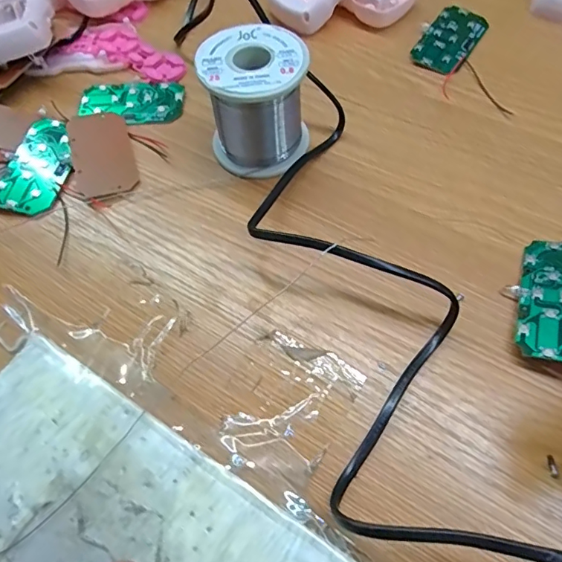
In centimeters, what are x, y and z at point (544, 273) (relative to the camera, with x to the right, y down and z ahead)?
(13.9, -0.4, 25.1)

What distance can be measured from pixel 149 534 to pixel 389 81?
316 millimetres

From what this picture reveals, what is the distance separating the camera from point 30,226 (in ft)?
0.96

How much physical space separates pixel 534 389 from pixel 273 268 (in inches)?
5.68

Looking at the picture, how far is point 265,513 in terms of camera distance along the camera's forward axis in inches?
7.95

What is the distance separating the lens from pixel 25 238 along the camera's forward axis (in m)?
0.29

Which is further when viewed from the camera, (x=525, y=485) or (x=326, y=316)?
(x=326, y=316)

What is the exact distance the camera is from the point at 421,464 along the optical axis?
0.21 m

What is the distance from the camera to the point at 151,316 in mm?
258

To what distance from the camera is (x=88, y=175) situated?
30.3 centimetres

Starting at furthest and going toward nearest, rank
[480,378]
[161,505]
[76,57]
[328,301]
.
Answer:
[76,57]
[328,301]
[480,378]
[161,505]

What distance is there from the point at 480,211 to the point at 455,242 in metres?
0.03

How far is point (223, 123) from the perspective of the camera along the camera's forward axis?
29.2 centimetres

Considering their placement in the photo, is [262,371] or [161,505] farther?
[262,371]

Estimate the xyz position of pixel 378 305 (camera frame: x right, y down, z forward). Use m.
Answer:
(0.052, 0.013, 0.256)

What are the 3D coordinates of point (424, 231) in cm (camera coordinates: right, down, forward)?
(8.3, -2.9, 27.6)

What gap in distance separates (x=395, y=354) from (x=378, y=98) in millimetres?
189

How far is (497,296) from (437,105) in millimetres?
148

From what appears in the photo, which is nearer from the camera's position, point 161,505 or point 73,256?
point 161,505

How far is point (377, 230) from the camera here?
0.28 m

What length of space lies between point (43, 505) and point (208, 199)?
18.2cm

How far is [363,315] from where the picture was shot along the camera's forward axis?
0.830 feet

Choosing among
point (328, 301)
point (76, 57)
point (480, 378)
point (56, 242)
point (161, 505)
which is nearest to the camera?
point (161, 505)
